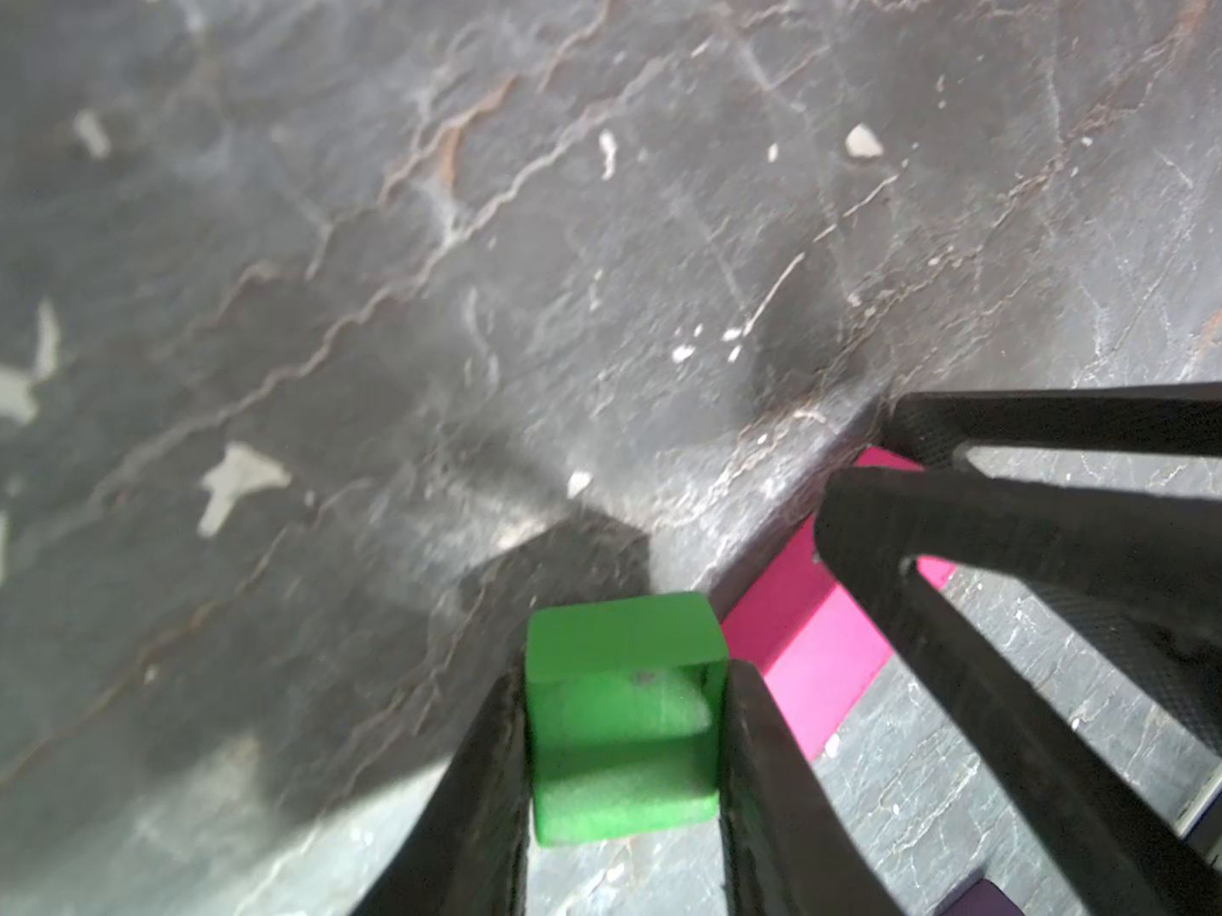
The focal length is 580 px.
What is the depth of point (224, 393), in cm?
6.6
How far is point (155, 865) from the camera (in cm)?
7.3
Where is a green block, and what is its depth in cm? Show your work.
Position in the image: (621, 716)
Edge pixels: (528, 727), (721, 713)
Apparent size = √((721 − 528)² + (727 − 713)²) = 194 px
True size ≈ 2.7 cm
Depth = focal length × true size ÷ apparent size = 580 × 2.7 ÷ 194 = 8.1 cm
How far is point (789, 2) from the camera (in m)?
0.088
